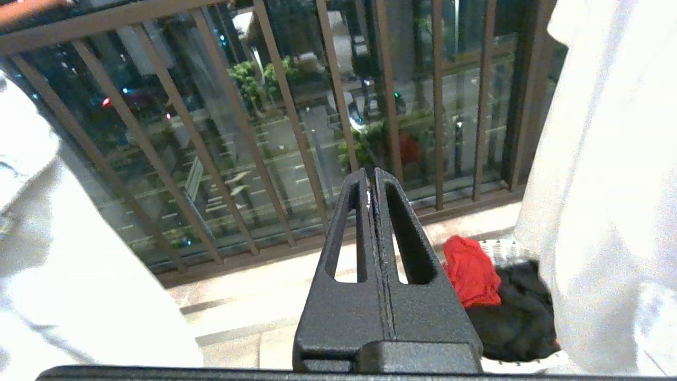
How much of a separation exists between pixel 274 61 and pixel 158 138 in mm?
386

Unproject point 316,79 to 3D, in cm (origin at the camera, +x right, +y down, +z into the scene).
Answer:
(-5.7, -28.7, 85.6)

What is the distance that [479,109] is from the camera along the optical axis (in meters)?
0.971

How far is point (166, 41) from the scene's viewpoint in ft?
2.617

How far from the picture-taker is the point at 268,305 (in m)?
1.165

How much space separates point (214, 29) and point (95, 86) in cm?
33.9

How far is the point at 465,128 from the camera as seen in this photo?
101.0 centimetres

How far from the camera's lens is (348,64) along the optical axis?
842 millimetres

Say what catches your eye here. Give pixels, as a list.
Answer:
- garment (608, 185)

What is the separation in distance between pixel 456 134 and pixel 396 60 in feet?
0.997

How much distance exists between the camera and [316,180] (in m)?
1.017

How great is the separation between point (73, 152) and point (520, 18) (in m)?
1.215

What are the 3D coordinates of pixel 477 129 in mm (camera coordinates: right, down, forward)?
(408, -190, 1012)

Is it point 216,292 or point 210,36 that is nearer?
point 210,36

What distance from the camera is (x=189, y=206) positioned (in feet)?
3.413

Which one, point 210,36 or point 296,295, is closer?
point 210,36

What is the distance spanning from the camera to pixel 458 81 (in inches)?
36.10
